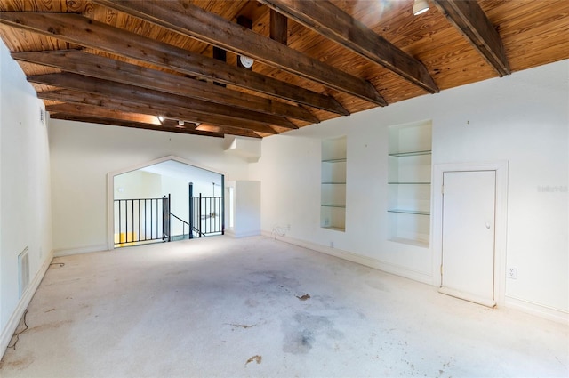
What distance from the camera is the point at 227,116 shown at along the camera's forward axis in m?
4.43

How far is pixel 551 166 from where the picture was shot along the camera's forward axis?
262 centimetres

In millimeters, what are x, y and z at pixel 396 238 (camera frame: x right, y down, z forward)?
(1762, 786, 4129)

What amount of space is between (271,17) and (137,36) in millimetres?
1241

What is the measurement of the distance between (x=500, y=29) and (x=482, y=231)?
211 cm

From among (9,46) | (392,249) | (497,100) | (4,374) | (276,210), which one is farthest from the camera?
(276,210)

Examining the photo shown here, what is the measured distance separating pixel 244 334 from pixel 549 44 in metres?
3.87

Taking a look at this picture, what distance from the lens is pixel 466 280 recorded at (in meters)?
3.20

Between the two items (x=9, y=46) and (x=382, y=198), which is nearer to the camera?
(x=9, y=46)

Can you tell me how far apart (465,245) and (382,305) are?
132 centimetres

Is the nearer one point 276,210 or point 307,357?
point 307,357

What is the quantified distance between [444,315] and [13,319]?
414cm

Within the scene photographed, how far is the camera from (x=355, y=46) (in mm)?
2230

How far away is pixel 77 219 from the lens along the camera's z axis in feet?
16.5

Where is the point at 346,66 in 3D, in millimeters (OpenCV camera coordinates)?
(761, -1510, 3219)

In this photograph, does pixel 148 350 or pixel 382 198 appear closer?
pixel 148 350

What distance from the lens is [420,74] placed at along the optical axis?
299cm

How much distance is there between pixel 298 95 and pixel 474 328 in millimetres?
3309

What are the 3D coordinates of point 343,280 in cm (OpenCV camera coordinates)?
(83, 128, 365)

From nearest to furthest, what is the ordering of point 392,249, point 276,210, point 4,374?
1. point 4,374
2. point 392,249
3. point 276,210

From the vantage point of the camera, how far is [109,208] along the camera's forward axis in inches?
208

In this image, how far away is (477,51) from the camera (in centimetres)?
233

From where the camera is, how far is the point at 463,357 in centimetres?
206
